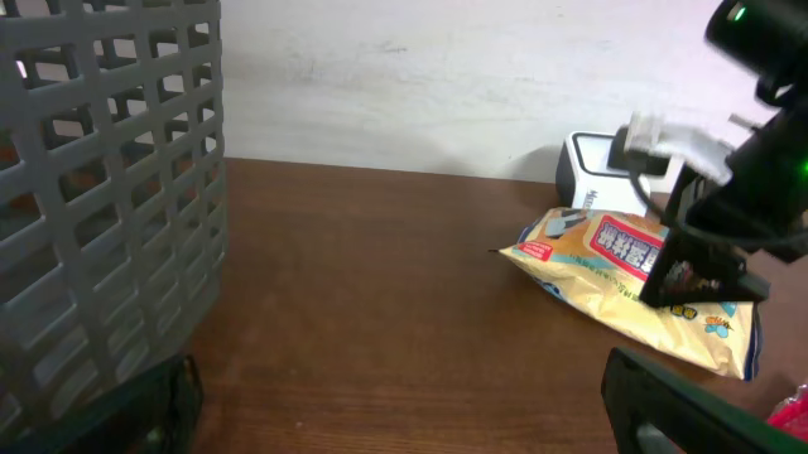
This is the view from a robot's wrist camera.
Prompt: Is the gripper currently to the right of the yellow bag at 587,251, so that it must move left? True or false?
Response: False

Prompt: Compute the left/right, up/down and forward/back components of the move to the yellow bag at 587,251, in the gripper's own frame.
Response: Right by 16.8 centimetres, then down by 11.3 centimetres, then forward by 25.9 centimetres

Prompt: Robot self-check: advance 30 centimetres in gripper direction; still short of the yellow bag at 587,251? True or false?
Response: False

